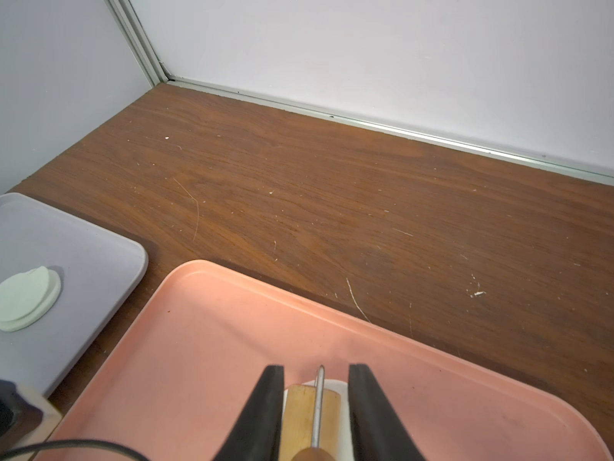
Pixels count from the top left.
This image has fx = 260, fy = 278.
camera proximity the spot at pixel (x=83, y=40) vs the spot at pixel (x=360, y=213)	The spot at pixel (x=360, y=213)
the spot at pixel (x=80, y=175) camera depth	42 centimeters
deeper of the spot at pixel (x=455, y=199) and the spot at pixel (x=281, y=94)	The spot at pixel (x=281, y=94)
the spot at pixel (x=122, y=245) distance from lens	32 centimeters
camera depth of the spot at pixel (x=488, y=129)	37 centimeters
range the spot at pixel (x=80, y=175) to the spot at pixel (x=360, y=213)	45 centimeters
